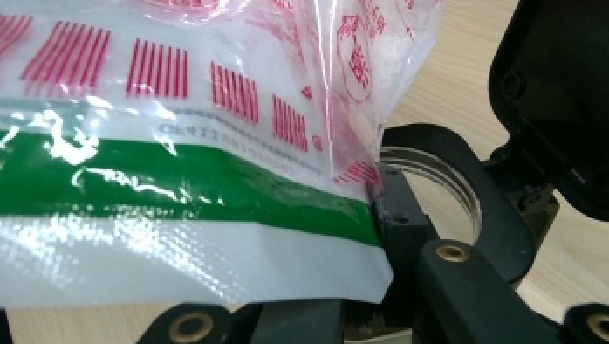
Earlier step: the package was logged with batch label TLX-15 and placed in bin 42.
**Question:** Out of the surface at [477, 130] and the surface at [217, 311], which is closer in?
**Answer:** surface at [217, 311]

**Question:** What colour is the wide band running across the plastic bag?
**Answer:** Green.

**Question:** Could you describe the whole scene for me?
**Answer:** A shiny plastic bag with white, green and clear areas and reddish-pink printing fills much of the left side of the view. Black mechanical parts with brass-coloured round fittings are at the bottom and right, including a ring-shaped piece. Behind them is a pale surface with a wood-like grain.

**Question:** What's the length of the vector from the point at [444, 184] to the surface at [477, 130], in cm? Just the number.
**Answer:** 14.6

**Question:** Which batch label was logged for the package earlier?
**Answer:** The batch label logged was TLX-15.

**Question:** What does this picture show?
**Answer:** It shows a printed plastic bag up close beside black mechanical gripper parts, over a pale wood-like surface.

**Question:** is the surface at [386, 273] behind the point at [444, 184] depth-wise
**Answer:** no

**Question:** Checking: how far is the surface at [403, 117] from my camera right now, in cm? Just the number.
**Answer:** 28.1

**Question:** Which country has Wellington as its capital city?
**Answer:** Wellington is the capital of New Zealand.

